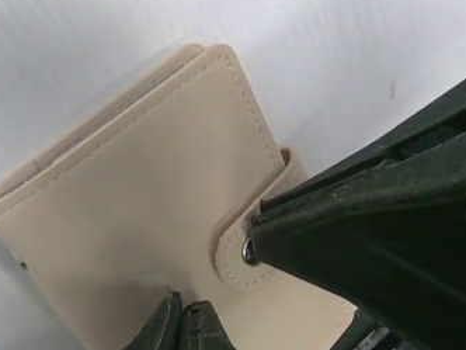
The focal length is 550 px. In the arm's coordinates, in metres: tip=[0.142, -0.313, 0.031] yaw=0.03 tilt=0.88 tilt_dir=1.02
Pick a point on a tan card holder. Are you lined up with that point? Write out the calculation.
Tan card holder: at (129, 212)
Spot straight below the gripper: (155, 298)
Gap right in the image ≈ -0.013 m
Gap up in the image ≈ 0.027 m
Image right, in the arm's axes = (cos(yaw), sin(yaw)) = (cos(0.03), sin(0.03)) = (1.000, 0.030)
Image up, in the arm's axes = (-sin(yaw), cos(yaw)) = (-0.030, 1.000)
Move = gap right × image right + gap up × image up = -0.013 × (1.000, 0.030) + 0.027 × (-0.030, 1.000) = (-0.014, 0.027) m
Target = tip + move = (0.142, -0.313) + (-0.014, 0.027) = (0.128, -0.286) m
Distance to move = √((-0.014)² + 0.027²) = 0.030 m
Lined up (within 0.02 m)? 0.030 ≥ 0.02, so no
